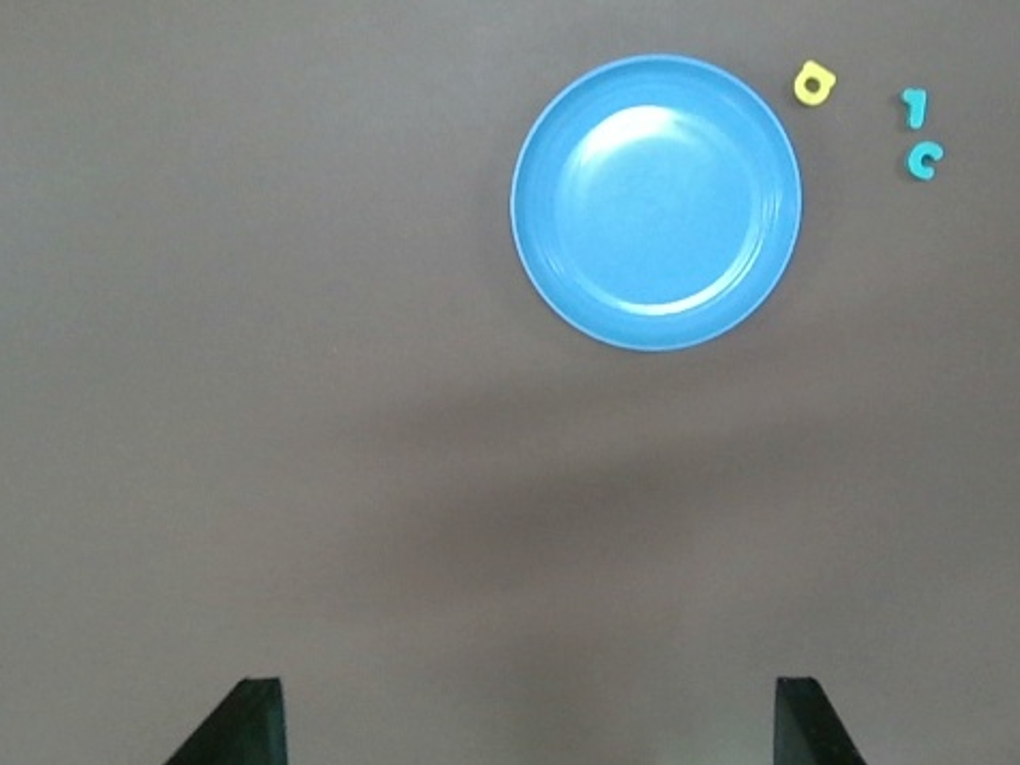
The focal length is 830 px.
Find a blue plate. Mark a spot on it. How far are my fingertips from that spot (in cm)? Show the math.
Where the fingertips would meet: pixel (533, 696), depth ≈ 16.4 cm
Blue plate: pixel (656, 185), depth ≈ 57.9 cm
Forward = object depth - fingertip depth = 57.9 - 16.4 = 41.5 cm
Right of the fingertips ≈ 6.0 cm
Down from the fingertips ≈ -19.9 cm
Total distance = sqrt(forward^2 + right^2 + down^2) = sqrt(41.5^2 + 6.0^2 + (-19.9)^2) = 46.4 cm
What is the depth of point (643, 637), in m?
0.673
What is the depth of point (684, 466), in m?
0.637
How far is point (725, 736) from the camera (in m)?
0.697
